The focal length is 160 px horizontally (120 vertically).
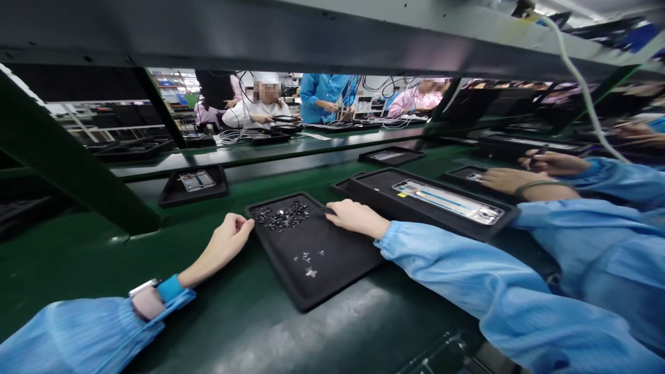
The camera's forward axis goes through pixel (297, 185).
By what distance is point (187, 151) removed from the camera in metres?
0.757

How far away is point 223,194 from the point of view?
422mm

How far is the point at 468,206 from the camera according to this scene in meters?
0.278

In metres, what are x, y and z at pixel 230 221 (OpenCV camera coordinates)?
(-0.110, 0.078, 0.265)

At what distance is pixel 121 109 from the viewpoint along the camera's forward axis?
1.526 m

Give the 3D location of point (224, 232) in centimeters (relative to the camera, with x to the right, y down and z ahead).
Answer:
(-10.9, 9.5, 24.2)

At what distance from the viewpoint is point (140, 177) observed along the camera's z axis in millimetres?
495

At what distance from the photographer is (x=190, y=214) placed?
340 millimetres

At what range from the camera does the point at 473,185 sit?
420 mm

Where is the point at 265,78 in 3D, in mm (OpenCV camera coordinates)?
(-195, -844, 975)

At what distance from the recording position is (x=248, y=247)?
279mm

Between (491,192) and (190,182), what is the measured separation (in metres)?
0.791

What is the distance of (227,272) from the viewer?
243 mm
